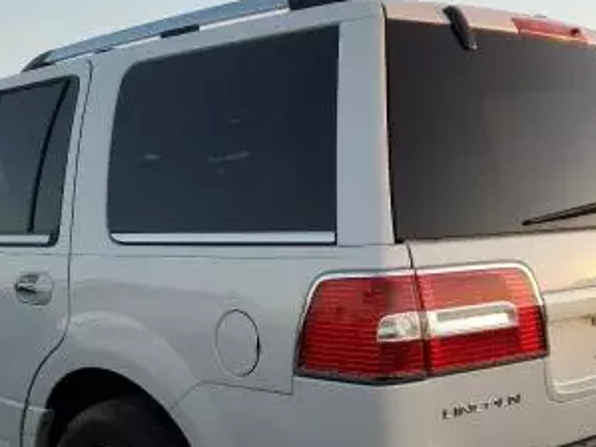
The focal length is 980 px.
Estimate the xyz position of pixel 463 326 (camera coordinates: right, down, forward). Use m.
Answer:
(0.41, 0.26, 2.42)

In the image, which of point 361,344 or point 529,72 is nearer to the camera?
point 361,344

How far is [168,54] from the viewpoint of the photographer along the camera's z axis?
311cm

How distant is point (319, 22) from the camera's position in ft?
8.81

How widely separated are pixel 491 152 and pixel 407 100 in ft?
1.05

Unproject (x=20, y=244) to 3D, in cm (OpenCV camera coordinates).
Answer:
(-98, 7, 345)

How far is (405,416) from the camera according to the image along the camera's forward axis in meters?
2.33

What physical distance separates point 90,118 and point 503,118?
54.1 inches

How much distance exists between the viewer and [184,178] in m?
2.95

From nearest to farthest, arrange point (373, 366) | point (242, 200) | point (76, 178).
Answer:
point (373, 366) → point (242, 200) → point (76, 178)

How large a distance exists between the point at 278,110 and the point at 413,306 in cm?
72

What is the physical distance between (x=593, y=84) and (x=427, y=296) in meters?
1.15

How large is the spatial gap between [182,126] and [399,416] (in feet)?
3.90

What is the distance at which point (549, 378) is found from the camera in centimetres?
262

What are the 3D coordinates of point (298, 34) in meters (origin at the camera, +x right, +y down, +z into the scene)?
(0.00, -0.52, 2.74)

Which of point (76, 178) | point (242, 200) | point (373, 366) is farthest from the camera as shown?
point (76, 178)

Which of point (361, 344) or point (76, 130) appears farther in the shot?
point (76, 130)

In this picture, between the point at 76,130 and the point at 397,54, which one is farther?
the point at 76,130

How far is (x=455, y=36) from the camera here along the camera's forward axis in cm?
274

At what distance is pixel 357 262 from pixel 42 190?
1.50m

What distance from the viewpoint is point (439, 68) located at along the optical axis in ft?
8.74

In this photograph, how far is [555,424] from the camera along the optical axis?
2649 millimetres

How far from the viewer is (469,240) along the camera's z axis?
2.51 meters
